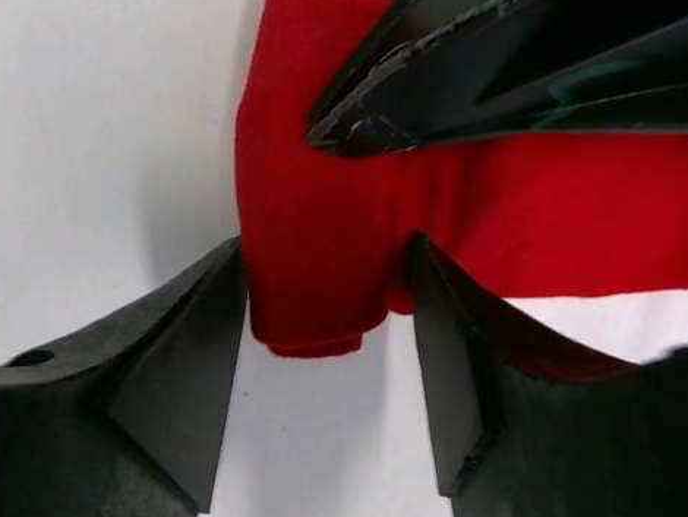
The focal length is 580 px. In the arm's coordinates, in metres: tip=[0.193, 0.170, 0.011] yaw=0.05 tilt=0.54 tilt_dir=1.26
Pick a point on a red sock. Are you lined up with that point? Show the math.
Red sock: at (590, 216)
Spot straight below the gripper: (326, 248)
Error right in the picture ≈ 0.071 m
Error up in the picture ≈ 0.004 m
Picture right, in the arm's axes = (cos(yaw), sin(yaw)) = (cos(0.05), sin(0.05)) = (0.999, 0.050)
Picture up, in the arm's axes = (-sin(yaw), cos(yaw)) = (-0.050, 0.999)
Move = error right · picture right + error up · picture up = 0.071 · (0.999, 0.050) + 0.004 · (-0.050, 0.999) = (0.071, 0.008) m
New position = tip + move = (0.193, 0.170) + (0.071, 0.008) = (0.264, 0.178) m
Distance to move = √(0.071² + 0.008²) = 0.071 m
Lined up (within 0.02 m)? 0.071 ≥ 0.02, so no
